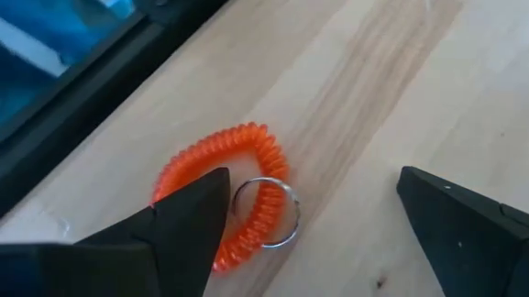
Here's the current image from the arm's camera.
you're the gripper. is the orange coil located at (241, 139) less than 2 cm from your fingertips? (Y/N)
N

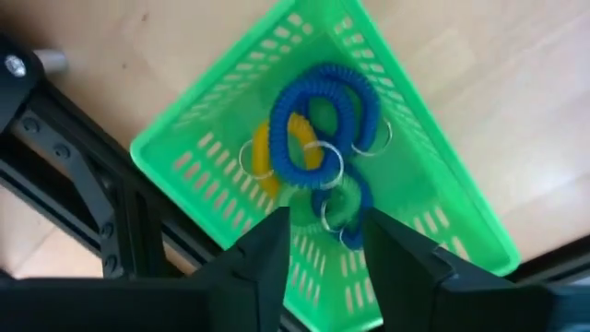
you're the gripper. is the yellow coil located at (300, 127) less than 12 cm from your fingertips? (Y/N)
Y

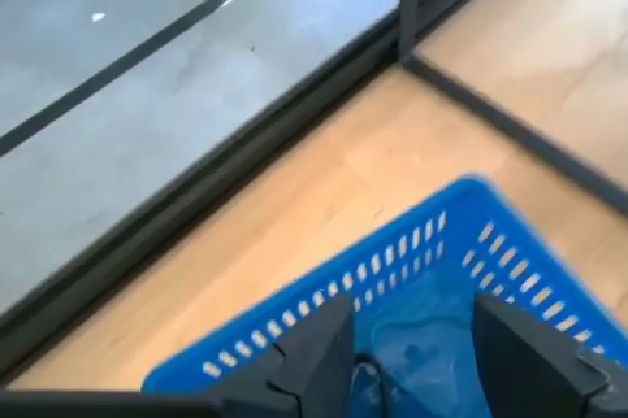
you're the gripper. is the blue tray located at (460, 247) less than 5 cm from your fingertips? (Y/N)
N

